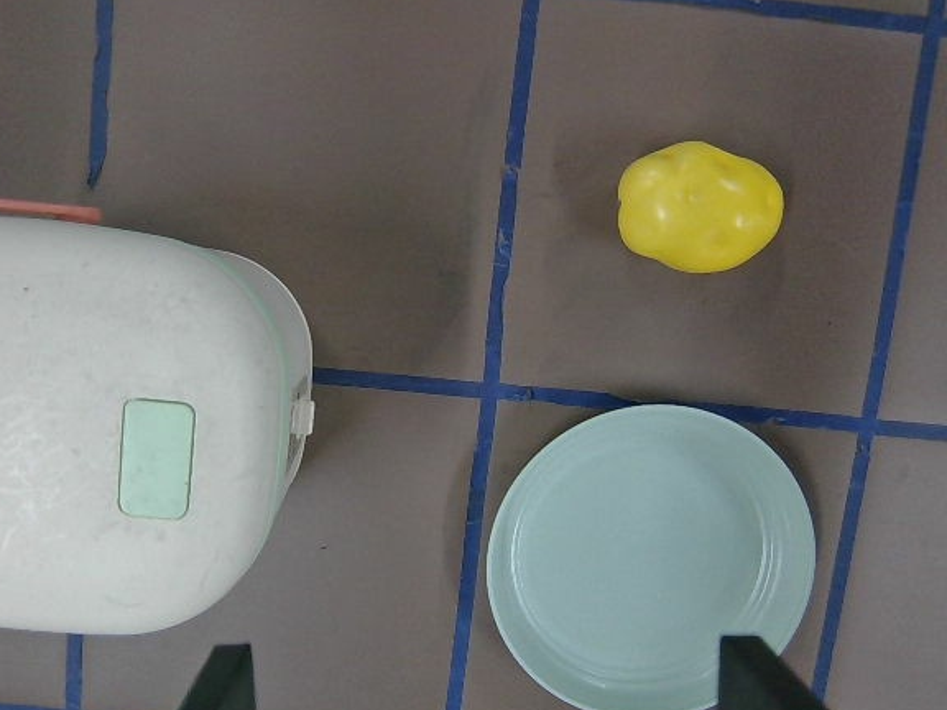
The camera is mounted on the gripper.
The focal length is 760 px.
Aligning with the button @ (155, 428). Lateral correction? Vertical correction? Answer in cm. Left: 11.1 cm, then up: 3.0 cm
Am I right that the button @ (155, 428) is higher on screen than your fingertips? Yes
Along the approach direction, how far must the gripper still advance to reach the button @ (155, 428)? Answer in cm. Approx. 12.3 cm
